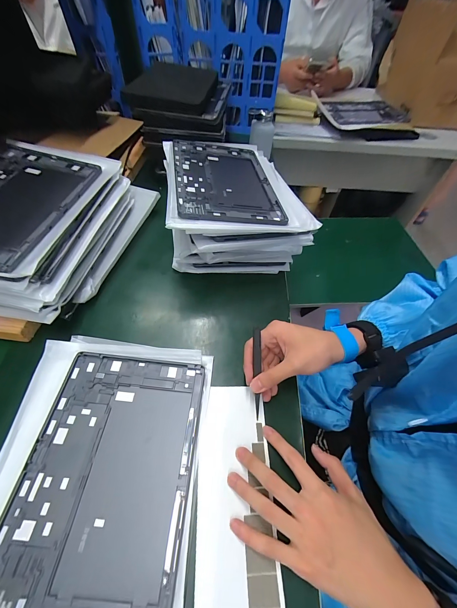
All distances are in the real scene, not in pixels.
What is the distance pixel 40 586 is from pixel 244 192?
1.686ft

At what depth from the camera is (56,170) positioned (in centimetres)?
42.5

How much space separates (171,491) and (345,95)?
143.1cm

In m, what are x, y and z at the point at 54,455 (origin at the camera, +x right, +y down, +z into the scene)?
(-0.184, 0.160, 0.273)

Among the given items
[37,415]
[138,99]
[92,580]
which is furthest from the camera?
[138,99]

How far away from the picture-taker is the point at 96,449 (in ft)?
0.915

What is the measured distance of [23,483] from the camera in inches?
10.12

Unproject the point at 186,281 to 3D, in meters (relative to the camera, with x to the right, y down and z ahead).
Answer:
(-0.073, -0.040, 0.450)

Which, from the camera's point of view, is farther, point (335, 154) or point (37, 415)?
point (335, 154)

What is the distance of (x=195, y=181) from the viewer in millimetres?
430

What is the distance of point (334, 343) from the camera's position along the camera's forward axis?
31.7 cm

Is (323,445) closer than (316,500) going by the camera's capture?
No

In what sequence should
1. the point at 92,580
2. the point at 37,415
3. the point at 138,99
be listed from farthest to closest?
the point at 138,99 → the point at 37,415 → the point at 92,580

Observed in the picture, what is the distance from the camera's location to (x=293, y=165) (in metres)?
0.907

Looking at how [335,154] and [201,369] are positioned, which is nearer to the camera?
[201,369]

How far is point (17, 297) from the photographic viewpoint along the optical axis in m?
0.307

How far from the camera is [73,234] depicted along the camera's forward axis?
1.173 ft

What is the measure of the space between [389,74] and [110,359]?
55.21 inches

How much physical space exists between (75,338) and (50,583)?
23.9 centimetres

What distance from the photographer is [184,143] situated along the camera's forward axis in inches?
20.18

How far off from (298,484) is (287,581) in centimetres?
7.7

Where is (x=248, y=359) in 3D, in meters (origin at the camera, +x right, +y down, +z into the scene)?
(0.025, 0.070, 0.326)

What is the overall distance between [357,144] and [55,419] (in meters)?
0.995
